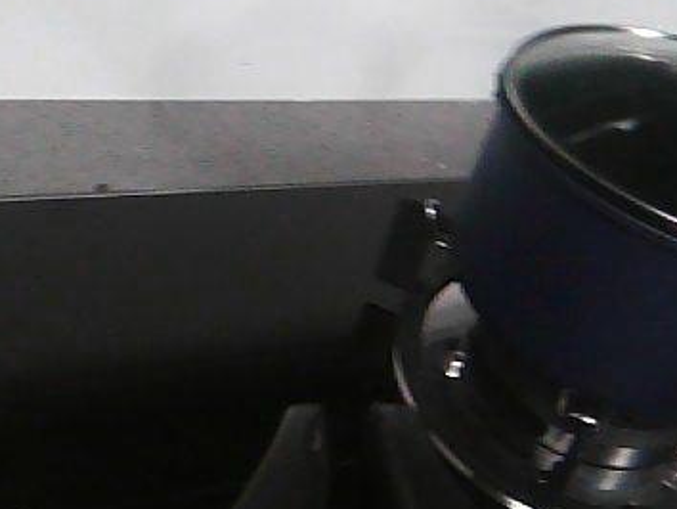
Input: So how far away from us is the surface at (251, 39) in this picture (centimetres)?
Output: 56.1
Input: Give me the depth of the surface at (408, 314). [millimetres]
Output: 441
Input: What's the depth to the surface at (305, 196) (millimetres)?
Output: 515
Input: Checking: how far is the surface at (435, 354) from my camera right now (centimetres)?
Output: 42.7
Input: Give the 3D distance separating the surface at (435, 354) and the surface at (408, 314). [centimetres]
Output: 2.5
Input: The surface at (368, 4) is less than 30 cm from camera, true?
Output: nope
